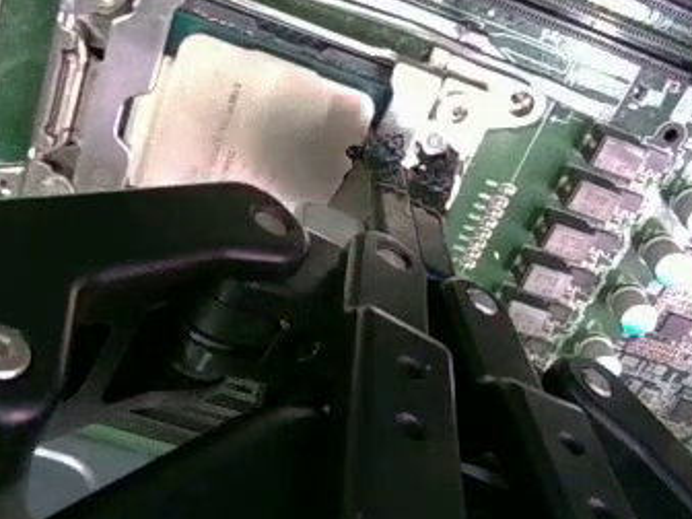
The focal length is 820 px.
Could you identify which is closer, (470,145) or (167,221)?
(167,221)

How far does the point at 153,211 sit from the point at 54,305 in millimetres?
25

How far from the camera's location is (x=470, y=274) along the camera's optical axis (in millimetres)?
183

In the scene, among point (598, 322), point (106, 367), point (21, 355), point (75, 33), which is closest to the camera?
point (21, 355)

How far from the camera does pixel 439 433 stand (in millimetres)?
84

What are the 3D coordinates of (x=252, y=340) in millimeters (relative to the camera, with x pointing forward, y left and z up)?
(109, 12, -11)

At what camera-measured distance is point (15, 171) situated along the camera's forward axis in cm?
16.9

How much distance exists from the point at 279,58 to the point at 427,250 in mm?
46

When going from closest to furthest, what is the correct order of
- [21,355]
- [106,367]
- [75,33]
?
1. [21,355]
2. [106,367]
3. [75,33]

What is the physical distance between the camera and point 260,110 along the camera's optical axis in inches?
6.06

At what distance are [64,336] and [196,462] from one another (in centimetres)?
1.7

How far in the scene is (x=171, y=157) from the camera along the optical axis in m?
0.159

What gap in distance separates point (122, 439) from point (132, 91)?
94 mm

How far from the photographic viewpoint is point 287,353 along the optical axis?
111 millimetres

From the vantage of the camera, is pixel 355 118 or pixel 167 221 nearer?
pixel 167 221

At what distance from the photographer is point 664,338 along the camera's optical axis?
19.3 centimetres

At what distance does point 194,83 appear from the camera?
152 millimetres

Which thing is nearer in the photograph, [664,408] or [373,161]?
[373,161]

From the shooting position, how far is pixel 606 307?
18.7 centimetres

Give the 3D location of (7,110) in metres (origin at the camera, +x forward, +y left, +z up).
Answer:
(0.162, 0.068, 0.030)

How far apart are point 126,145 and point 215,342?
0.067 metres

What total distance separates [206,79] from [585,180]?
7.7 cm

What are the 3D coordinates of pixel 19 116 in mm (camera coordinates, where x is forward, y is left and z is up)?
(163, 66, 29)
